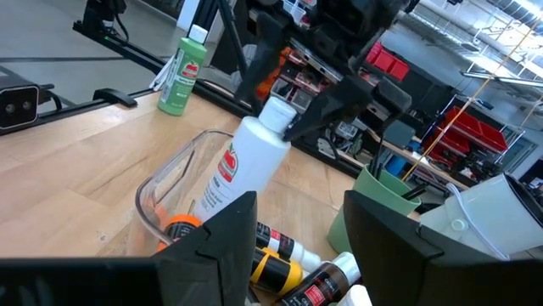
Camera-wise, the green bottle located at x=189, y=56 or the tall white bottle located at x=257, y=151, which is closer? the tall white bottle
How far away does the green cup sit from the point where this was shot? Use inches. 13.4in
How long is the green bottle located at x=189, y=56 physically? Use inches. 6.4in
